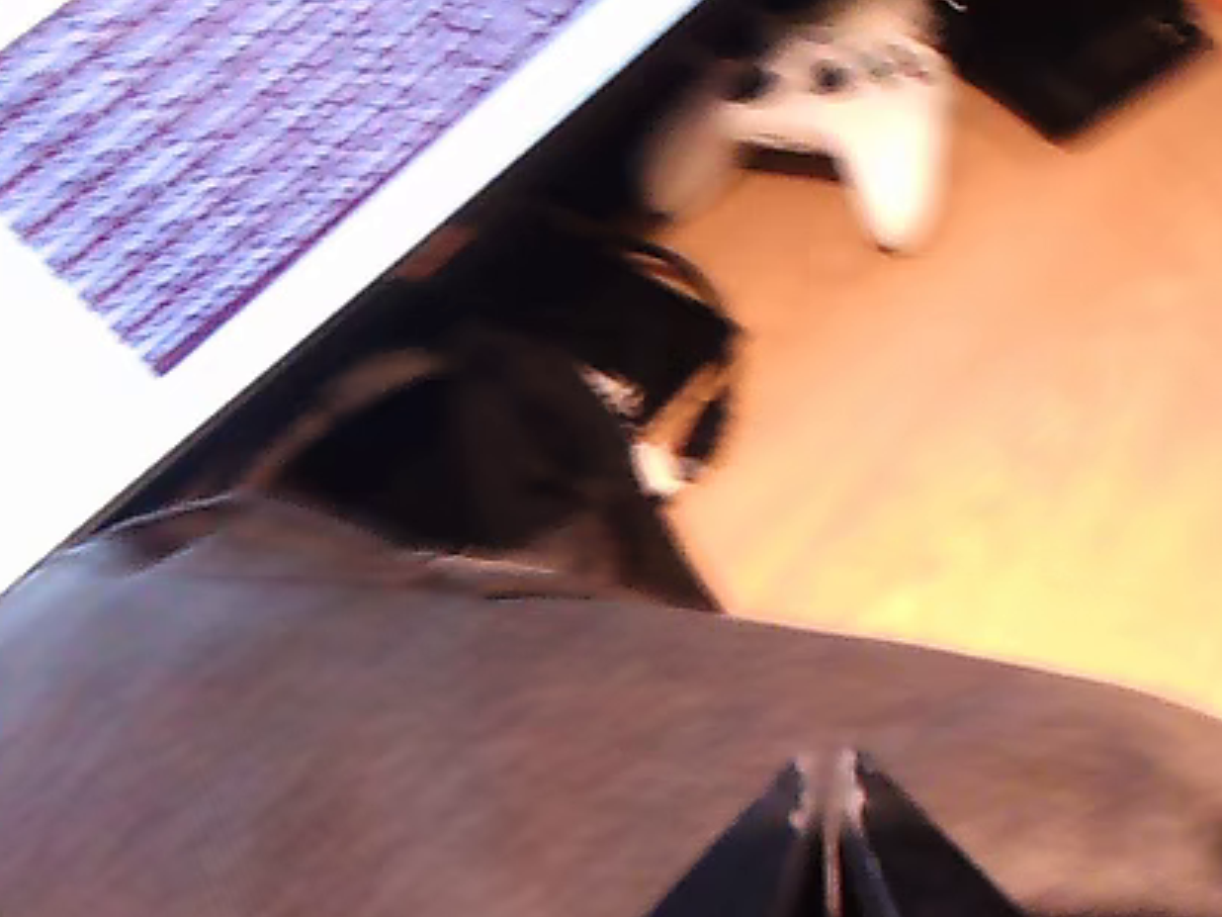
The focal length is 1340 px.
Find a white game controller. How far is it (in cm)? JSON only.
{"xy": [852, 90], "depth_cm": 60.0}
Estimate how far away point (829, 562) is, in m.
0.517
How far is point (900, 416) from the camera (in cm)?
54.7
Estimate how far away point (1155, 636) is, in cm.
45.9
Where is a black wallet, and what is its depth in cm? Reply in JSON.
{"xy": [1063, 43], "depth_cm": 61.1}
